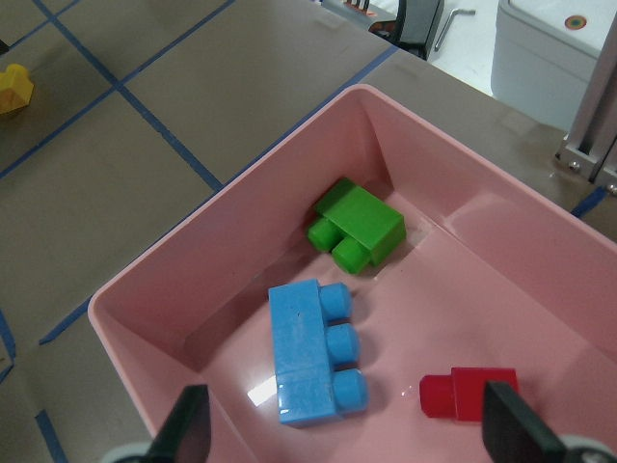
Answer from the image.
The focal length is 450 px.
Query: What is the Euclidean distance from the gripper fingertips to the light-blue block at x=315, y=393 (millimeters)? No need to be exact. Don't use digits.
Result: One hundred forty-two millimetres.
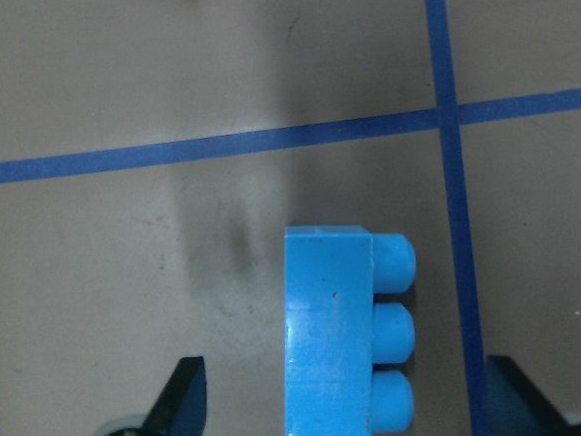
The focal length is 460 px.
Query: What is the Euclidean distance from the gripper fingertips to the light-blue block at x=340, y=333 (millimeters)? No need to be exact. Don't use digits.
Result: Thirty-six millimetres.
